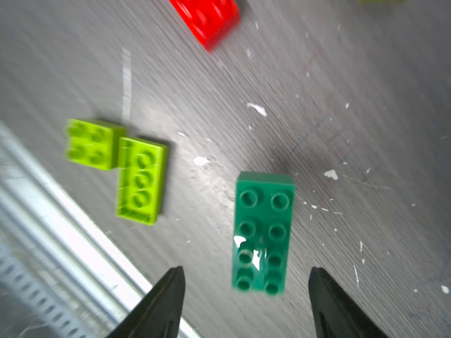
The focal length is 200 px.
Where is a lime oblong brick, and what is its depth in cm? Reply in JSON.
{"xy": [142, 155], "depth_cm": 15.6}
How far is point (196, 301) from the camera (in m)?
0.19
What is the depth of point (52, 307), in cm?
20.9
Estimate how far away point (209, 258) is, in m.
0.18
